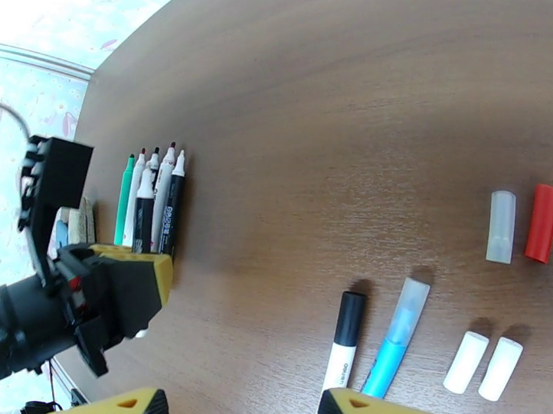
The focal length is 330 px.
- In a straight line, how far is the frosted cap from the fingertips?
1. 0.07 meters 2. 0.14 meters
- 2. 0.14 meters
